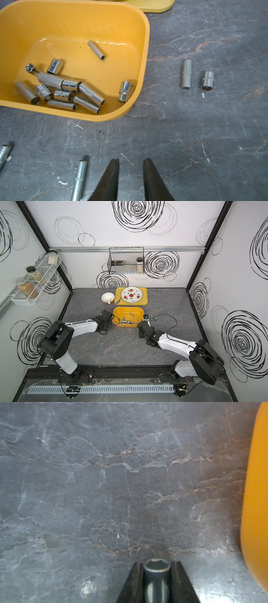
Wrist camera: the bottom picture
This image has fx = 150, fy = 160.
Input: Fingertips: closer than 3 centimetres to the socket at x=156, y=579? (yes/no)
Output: Yes.
